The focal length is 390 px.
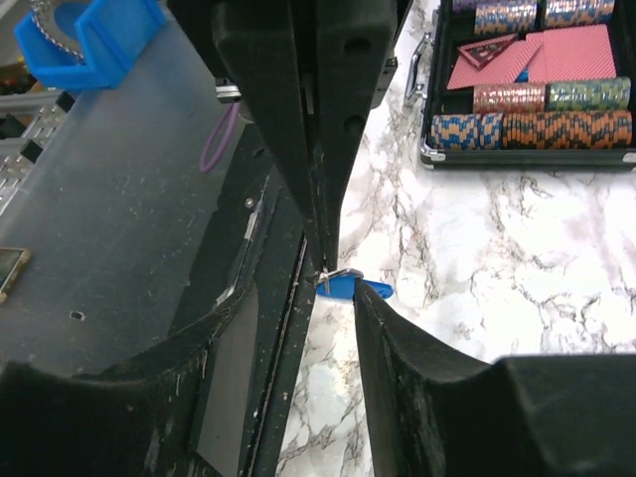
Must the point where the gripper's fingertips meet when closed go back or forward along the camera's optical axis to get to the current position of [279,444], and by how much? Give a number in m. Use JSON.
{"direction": "forward", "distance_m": 0.186}

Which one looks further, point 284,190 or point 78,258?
point 78,258

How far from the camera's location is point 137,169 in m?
0.566

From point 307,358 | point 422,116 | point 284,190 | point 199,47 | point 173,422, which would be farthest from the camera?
point 284,190

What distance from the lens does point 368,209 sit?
42.8 centimetres

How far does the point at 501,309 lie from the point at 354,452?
17.4cm

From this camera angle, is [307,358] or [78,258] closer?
[307,358]

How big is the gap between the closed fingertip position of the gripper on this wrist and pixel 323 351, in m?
0.230

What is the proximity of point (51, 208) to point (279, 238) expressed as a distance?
15.19 inches

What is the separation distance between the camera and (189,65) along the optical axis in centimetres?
66.9

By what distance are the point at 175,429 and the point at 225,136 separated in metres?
0.526

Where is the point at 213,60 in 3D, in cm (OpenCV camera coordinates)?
(-3.6, -6.1, 13.1)

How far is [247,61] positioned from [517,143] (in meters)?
0.347

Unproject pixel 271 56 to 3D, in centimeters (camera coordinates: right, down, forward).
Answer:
(-1.3, -5.0, 10.6)

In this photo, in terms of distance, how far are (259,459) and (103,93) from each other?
26.68 inches

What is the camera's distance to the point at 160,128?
60.2 centimetres

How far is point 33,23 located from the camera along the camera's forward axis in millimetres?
659

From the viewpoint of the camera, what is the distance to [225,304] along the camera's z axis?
0.397 feet

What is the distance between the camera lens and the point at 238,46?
0.101 meters

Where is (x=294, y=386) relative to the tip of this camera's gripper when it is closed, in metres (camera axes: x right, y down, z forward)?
(-0.018, 0.113, 0.208)

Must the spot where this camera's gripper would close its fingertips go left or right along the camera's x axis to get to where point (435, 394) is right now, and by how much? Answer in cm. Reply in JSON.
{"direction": "right", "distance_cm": 2.0}

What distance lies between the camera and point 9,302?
0.502 metres

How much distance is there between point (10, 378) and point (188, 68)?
731 mm

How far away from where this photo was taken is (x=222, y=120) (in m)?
0.568

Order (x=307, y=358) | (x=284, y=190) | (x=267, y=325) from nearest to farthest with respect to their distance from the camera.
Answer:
(x=307, y=358) < (x=267, y=325) < (x=284, y=190)

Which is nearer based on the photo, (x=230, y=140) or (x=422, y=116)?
(x=422, y=116)

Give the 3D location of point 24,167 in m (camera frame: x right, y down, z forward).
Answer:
(-0.492, -0.122, 0.639)
